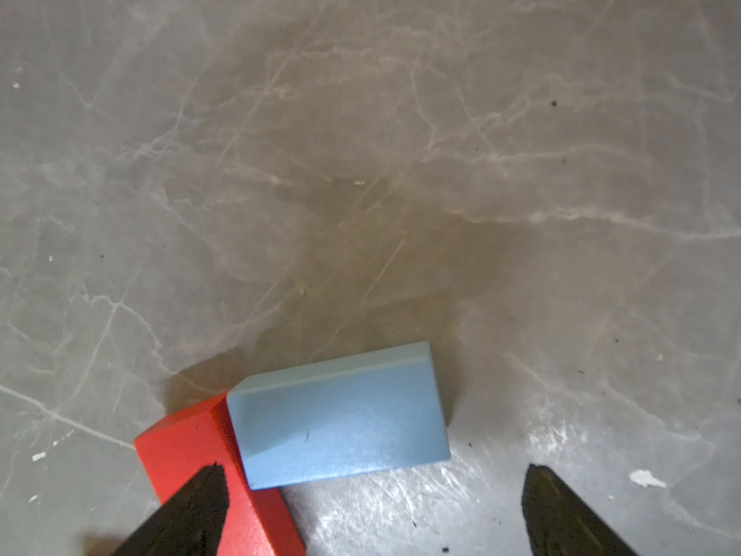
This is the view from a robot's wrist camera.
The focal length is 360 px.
Prompt: Along the hand's own axes, what displacement gets it to the light blue block near (337, 419)?
Response: Left by 0.4 inches, then up by 0.4 inches, then forward by 0.5 inches.

Prompt: Which way is the red block near (243, 540) from the fingertips, left or right, and how far?
Response: Left by 1.5 inches.

Prompt: Up or down, and how much, to bring the fingers in line with the red block near (243, 540) in the wrist camera picture?
Response: Down by 1.1 inches.

Prompt: The red block near (243, 540) — depth?
Response: About 4.4 inches.

